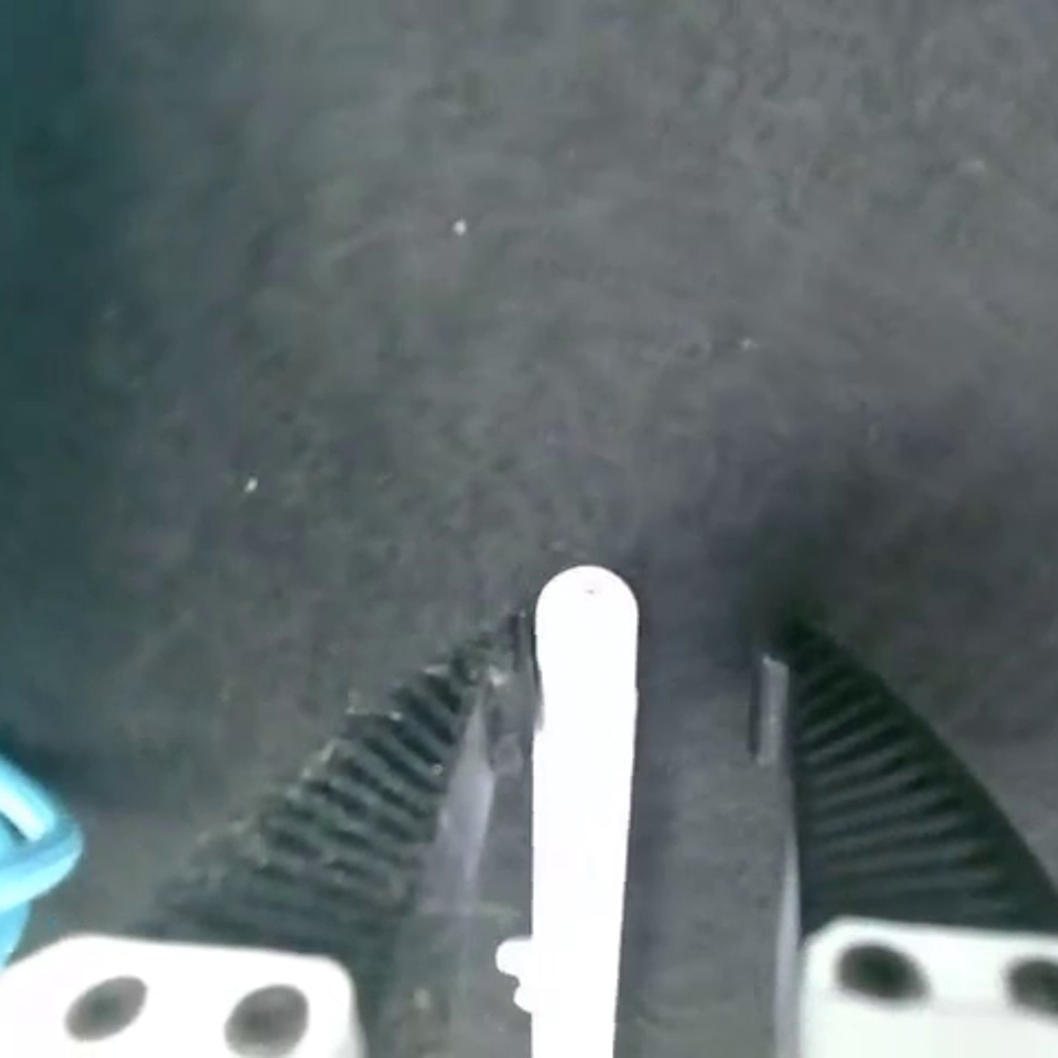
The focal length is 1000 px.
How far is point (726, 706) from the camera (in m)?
0.135
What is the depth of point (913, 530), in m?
0.119
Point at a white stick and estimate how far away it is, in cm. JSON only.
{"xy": [580, 739], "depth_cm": 13.8}
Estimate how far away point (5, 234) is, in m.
0.112
